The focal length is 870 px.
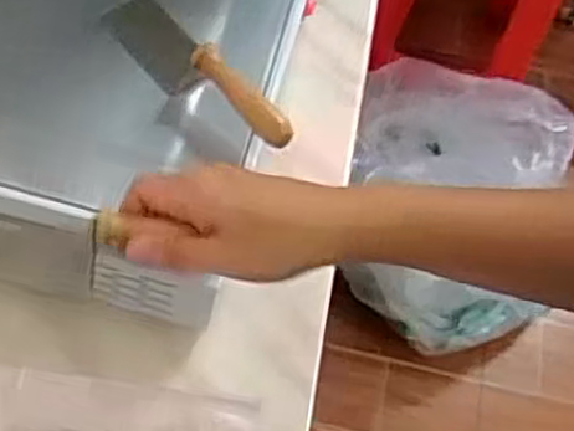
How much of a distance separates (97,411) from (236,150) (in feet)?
0.768

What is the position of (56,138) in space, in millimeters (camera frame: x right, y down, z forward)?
(-178, -60, 654)

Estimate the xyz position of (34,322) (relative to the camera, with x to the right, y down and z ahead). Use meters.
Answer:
(-0.206, 0.088, 0.683)

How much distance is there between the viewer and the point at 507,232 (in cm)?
46.2

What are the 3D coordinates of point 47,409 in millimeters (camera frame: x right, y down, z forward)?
(-190, 156, 666)

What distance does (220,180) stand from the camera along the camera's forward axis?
458mm

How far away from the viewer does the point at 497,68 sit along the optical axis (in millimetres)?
2053

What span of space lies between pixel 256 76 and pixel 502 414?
991 millimetres

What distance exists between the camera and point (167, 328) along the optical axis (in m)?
0.710

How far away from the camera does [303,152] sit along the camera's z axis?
0.841m

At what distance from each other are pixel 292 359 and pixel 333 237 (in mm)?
290

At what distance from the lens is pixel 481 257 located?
46.1 cm

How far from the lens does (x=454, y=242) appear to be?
1.496ft

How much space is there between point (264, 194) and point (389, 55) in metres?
1.308

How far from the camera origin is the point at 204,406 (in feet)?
2.232

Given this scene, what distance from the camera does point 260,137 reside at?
2.075 feet
